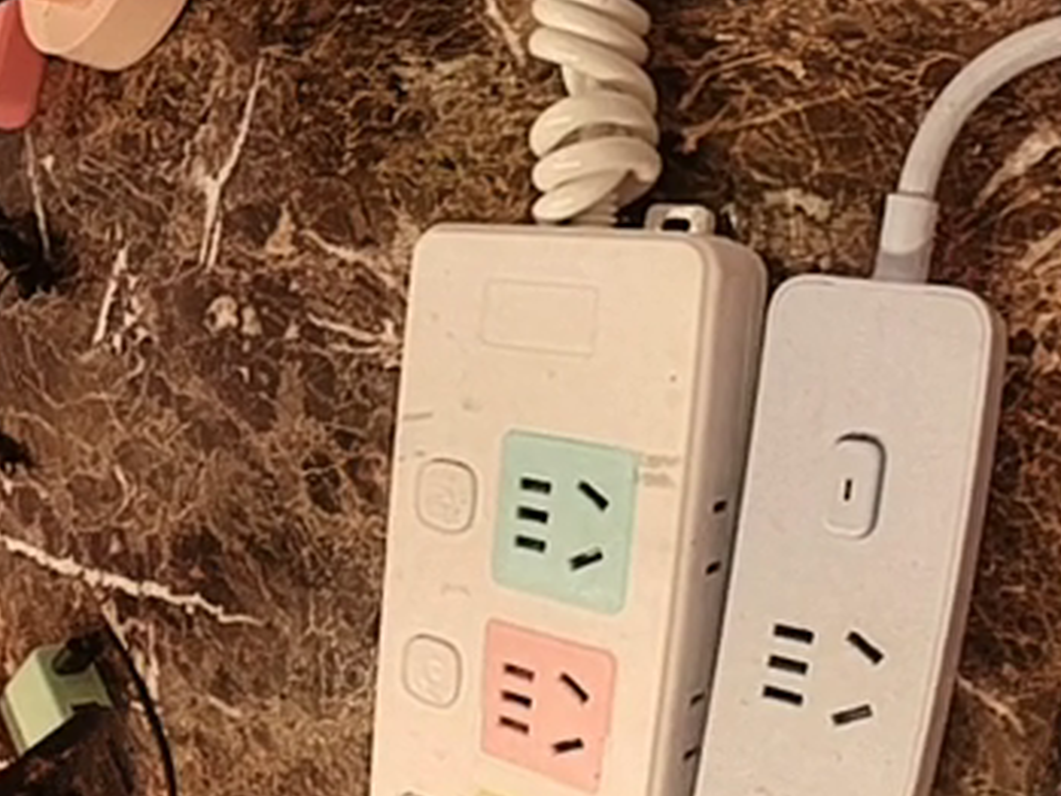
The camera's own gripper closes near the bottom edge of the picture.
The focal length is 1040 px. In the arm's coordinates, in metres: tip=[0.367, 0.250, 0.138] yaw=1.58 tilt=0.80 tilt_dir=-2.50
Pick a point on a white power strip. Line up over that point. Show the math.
White power strip: at (548, 584)
Where the gripper would land: (868, 613)
Error right in the image ≈ -0.068 m
Error up in the image ≈ 0.002 m
Image right, in the arm's axes = (cos(yaw), sin(yaw)) = (cos(1.58), sin(1.58)) = (-0.009, 1.000)
Image up, in the arm's axes = (-sin(yaw), cos(yaw)) = (-1.000, -0.009)
Move = error right * image right + error up * image up = -0.068 * (-0.009, 1.000) + 0.002 * (-1.000, -0.009) = (-0.001, -0.068) m
Goal = tip + move = (0.367, 0.250) + (-0.001, -0.068) = (0.366, 0.182) m
Distance to move = sqrt((-0.001)^2 + (-0.068)^2) = 0.068 m
Already lined up (within 0.02 m)? 0.068 >= 0.02, so no
